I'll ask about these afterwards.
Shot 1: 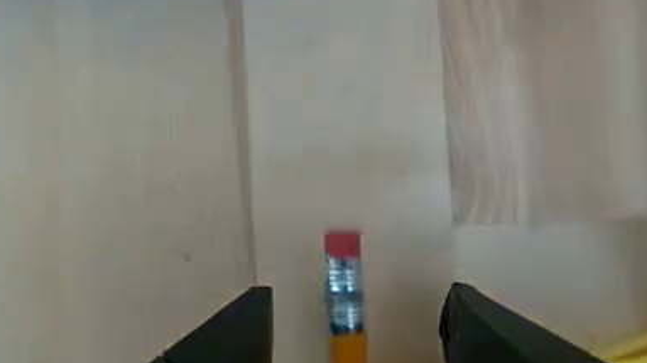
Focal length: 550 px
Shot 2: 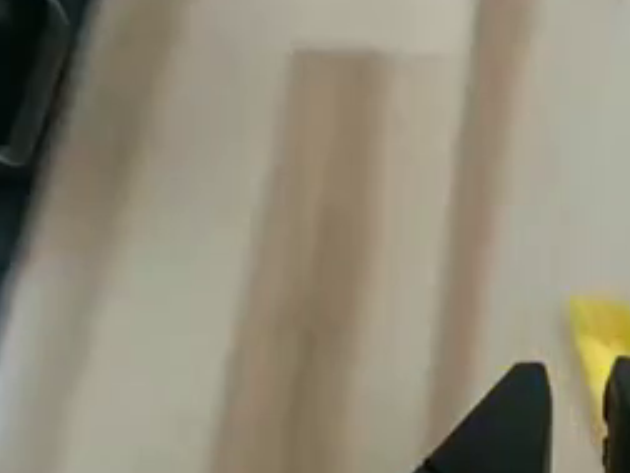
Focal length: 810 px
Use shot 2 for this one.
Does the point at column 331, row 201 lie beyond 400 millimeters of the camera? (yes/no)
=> No.
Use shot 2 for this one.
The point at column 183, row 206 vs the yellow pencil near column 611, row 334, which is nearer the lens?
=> Should be the yellow pencil near column 611, row 334.
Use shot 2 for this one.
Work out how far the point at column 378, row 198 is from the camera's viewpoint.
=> 183 millimeters.
